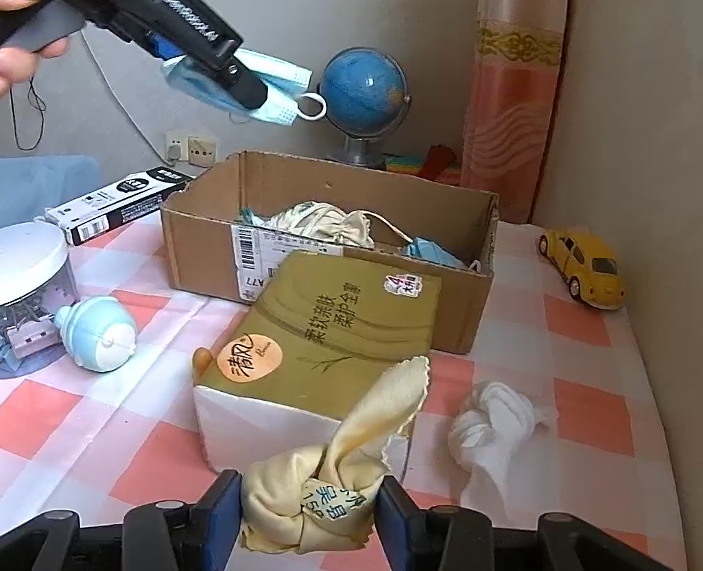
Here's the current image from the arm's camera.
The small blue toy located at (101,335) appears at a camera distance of 10.8 inches.
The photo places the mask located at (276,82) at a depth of 11.4 inches.
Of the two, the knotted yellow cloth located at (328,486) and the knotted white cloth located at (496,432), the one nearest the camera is the knotted yellow cloth.
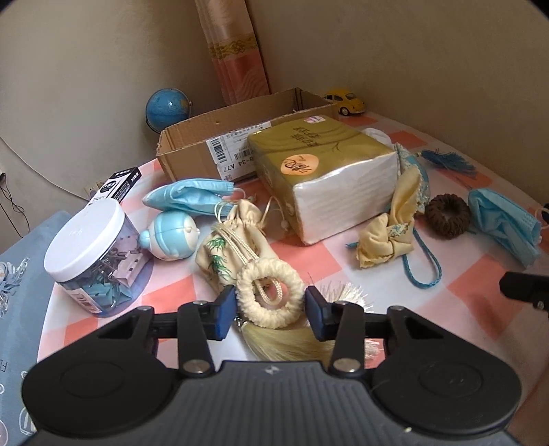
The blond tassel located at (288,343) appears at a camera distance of 5.5 inches.
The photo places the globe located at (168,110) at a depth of 36.2 inches.
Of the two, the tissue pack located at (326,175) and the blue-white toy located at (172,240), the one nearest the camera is the tissue pack.
